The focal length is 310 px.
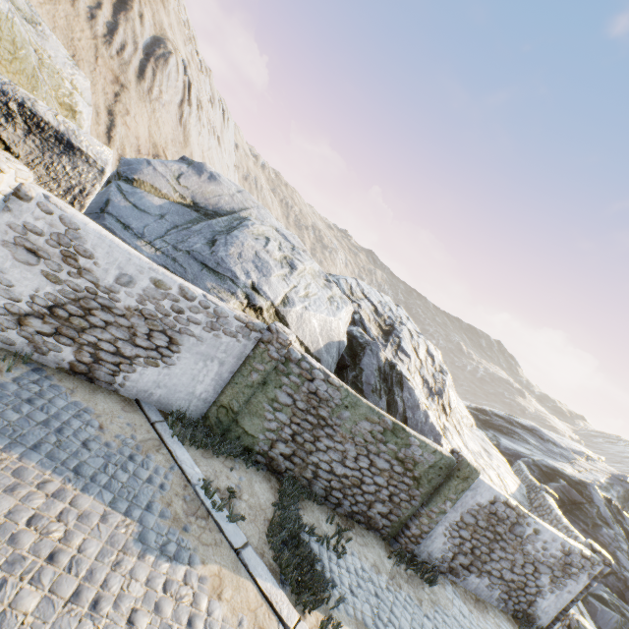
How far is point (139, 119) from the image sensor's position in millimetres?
24219

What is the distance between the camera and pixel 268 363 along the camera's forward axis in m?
7.57

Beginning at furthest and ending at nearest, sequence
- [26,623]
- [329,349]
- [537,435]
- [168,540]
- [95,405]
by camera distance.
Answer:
1. [537,435]
2. [329,349]
3. [95,405]
4. [168,540]
5. [26,623]

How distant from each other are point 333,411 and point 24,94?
9.21m

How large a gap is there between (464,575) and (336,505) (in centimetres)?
463

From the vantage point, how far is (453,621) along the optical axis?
25.4 feet

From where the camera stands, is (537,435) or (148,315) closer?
(148,315)

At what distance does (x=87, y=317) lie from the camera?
641 centimetres

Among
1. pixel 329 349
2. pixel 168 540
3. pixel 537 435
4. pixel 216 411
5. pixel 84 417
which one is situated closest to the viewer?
pixel 168 540

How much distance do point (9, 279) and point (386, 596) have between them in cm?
1013

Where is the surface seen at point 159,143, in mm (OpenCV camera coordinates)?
(-12666, -13953, 25734)

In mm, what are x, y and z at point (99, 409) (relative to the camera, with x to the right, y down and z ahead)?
(-4356, 1924, 6379)

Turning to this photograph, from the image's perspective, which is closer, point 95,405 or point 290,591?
point 290,591

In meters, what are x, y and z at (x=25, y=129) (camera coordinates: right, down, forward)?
(-5.59, -3.58, 6.08)

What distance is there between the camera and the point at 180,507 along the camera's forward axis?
18.6 feet

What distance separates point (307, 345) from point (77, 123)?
10302mm

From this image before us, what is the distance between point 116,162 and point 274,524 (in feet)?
78.8

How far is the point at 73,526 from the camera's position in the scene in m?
4.36

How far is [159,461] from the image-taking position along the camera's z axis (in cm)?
623

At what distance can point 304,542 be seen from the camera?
6.66 meters

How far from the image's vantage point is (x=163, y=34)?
1177 inches

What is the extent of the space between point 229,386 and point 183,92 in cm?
3320

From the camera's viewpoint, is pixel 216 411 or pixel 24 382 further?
pixel 216 411
